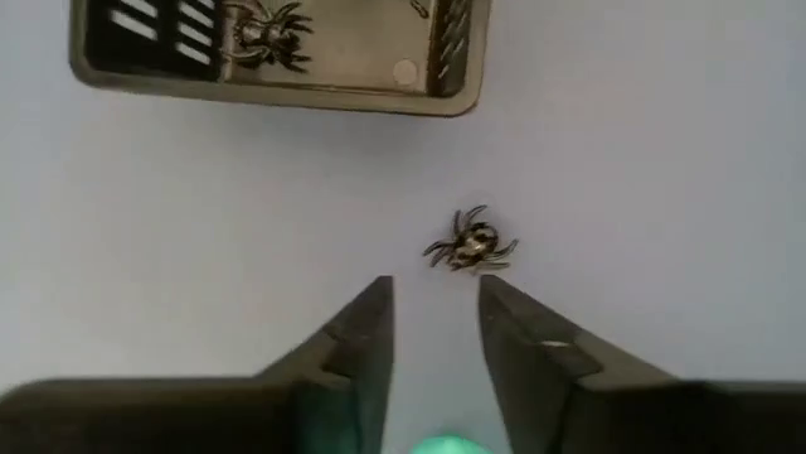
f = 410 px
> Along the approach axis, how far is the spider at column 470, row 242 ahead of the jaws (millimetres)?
Counting only the direction the gripper points, the spider at column 470, row 242 is ahead of the jaw tips by 51 millimetres.
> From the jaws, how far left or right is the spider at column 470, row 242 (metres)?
Centering the tool tip on the spider at column 470, row 242 calls for a sideways translation of 0.016 metres to the right.
